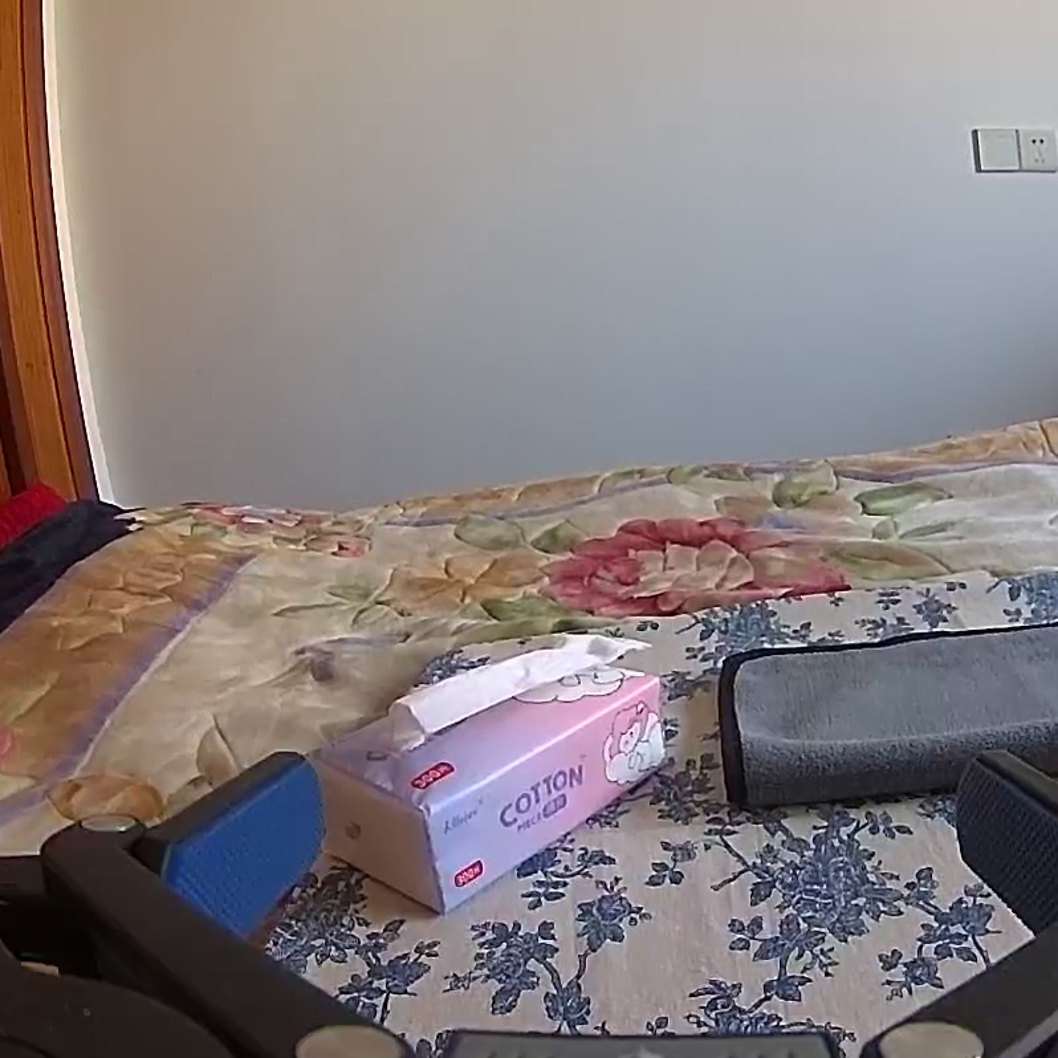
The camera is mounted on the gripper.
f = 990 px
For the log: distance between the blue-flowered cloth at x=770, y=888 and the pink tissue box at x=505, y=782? 12.1 cm
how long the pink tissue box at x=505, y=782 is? 17.3 cm
